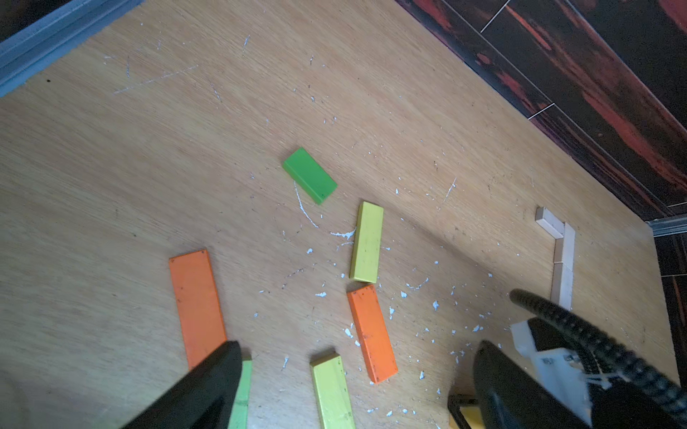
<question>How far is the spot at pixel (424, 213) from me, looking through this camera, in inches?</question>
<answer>13.5 inches</answer>
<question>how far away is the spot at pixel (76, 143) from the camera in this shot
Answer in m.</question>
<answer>0.208 metres</answer>
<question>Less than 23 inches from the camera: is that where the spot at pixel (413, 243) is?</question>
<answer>Yes</answer>
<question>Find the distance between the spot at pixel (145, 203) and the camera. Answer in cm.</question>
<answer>21.6 centimetres</answer>
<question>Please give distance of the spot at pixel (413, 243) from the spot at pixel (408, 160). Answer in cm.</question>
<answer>11.8 centimetres</answer>
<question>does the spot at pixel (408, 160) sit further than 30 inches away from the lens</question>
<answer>No</answer>
